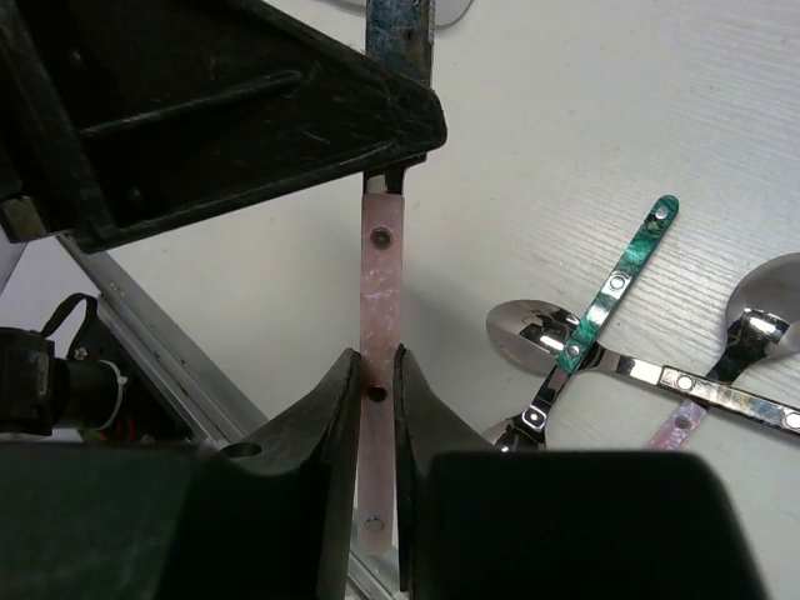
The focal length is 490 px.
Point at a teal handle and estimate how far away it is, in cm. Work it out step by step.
Position in the image: (663, 215)
Edge pixels: (563, 368), (673, 197)
Size in pixels = sqrt((673 - 563)^2 + (368 - 197)^2) = 203 px
True size: about 11.4 cm
Depth = focal length * true size / size in pixels = 490 * 11.4 / 203 = 27.5 cm
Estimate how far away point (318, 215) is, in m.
0.406
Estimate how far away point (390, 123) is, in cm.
11.6
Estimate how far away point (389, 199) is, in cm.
13.4
